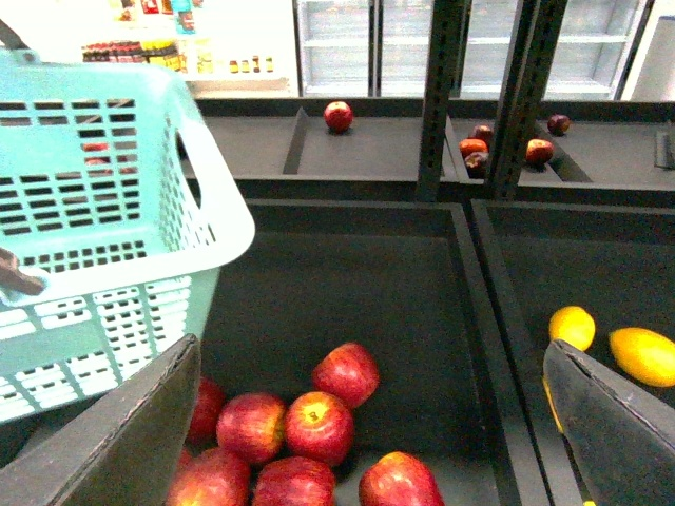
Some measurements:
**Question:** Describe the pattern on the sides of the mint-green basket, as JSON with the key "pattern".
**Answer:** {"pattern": "rows of rectangular openings forming a grid"}

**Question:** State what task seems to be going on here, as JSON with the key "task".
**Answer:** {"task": "picking fruit from a store display, likely to put in a basket"}

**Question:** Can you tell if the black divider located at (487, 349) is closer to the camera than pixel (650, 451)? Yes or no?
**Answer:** no

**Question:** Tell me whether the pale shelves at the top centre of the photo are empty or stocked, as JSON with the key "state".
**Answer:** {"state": "empty"}

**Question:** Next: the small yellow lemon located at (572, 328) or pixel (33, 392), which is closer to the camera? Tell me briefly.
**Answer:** That would be pixel (33, 392).

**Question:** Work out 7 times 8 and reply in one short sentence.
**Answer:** Seven times eight is 56.

